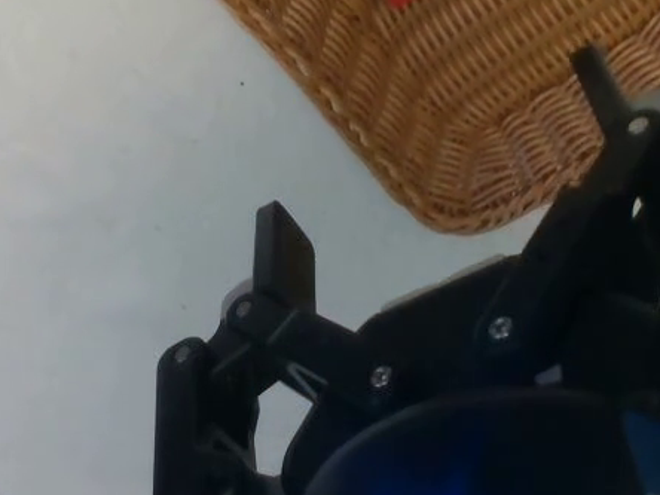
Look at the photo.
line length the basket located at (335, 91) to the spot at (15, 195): 23 centimeters.
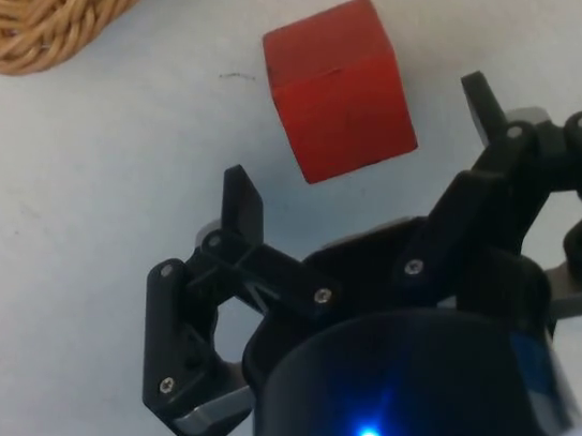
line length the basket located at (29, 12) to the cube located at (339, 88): 11 centimeters.
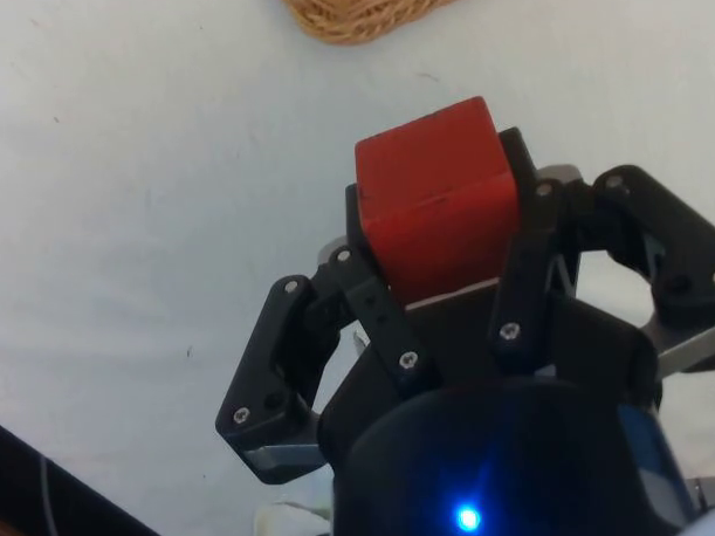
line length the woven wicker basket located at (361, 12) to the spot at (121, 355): 41 centimeters.
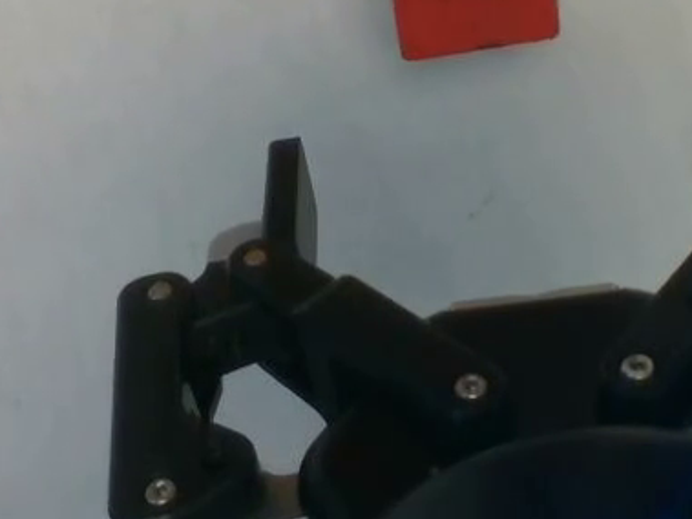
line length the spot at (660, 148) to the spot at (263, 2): 16 centimeters.
